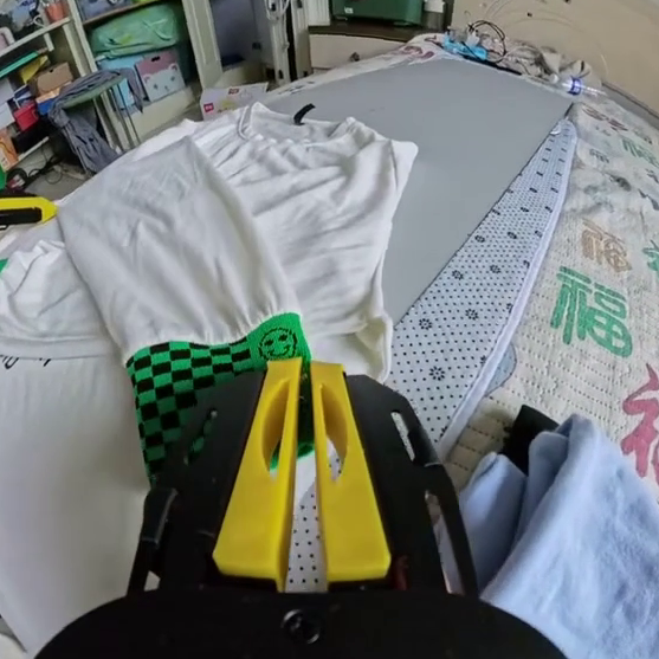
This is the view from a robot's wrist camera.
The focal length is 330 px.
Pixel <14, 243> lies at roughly 0.374 m from the camera.
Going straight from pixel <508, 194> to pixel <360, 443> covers 0.475 m.
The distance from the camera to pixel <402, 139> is 0.508 m.
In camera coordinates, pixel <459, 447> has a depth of 0.232 m.
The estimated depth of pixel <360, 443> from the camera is 0.083 m.
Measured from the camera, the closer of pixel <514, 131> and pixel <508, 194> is pixel <508, 194>.
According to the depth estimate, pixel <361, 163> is 0.386 m from the camera.
